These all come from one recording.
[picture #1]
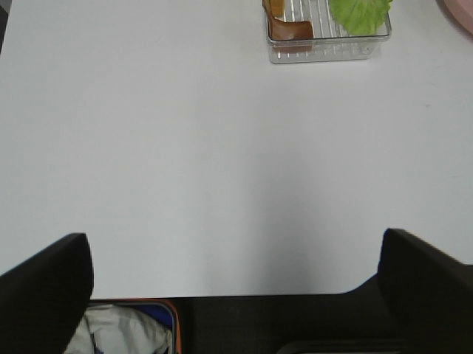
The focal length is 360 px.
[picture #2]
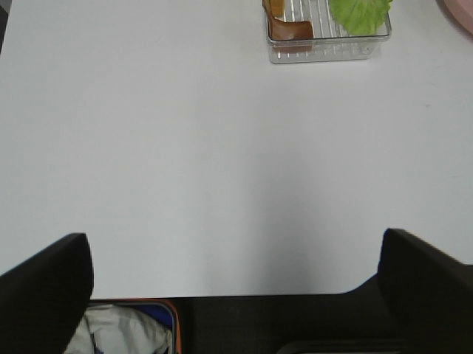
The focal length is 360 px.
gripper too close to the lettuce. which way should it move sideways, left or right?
left

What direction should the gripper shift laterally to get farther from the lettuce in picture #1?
left

